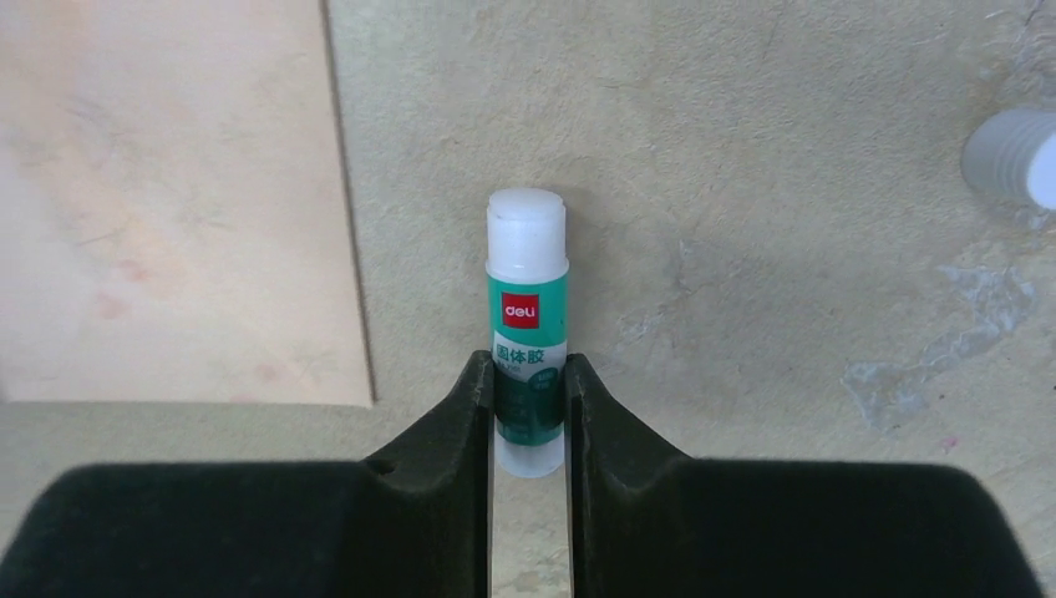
**Question:** How long is the glue stick at pixel (526,211) at its longest point? [inches] Tell me briefly.
**Answer:** About 2.9 in, I think.

**Question:** Could you estimate how far the glue stick at pixel (526,211) is from the camera? [inches] Tell me briefly.
**Answer:** Depth: 4.6 in.

**Question:** For my lab report, what is the width of the glue stick at pixel (526,211)? [inches] Tell me briefly.
**Answer:** Close to 0.7 in.

**Question:** Let me know the depth of the white cap at pixel (1010,150). [inches] Tell me briefly.
**Answer:** Roughly 4.8 in.

